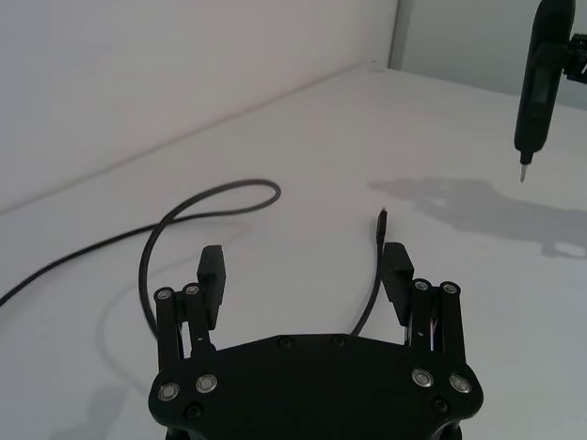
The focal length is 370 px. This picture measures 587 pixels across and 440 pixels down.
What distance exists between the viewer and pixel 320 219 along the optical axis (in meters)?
0.37

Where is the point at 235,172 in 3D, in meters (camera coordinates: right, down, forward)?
(-0.070, -0.057, 0.447)

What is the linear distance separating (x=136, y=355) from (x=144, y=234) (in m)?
0.14

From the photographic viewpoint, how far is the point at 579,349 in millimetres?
246

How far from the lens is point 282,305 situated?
287 mm

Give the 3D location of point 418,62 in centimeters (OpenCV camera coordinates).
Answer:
(26.6, -33.6, 78.8)

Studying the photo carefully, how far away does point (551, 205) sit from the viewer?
0.37m

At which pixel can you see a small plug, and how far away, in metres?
[381, 220], 0.358 metres

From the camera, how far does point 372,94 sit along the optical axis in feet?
2.12

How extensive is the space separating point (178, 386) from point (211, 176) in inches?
14.27

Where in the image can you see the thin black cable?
[227,188]

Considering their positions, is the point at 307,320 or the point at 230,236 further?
the point at 230,236

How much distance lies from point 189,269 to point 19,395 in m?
0.14

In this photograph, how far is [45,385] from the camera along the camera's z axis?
239mm

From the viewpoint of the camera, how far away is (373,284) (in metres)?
0.30

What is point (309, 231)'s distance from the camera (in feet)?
1.16

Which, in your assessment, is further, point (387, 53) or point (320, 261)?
point (387, 53)

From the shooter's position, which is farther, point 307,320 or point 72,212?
point 72,212

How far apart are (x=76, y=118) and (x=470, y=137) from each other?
0.49 metres
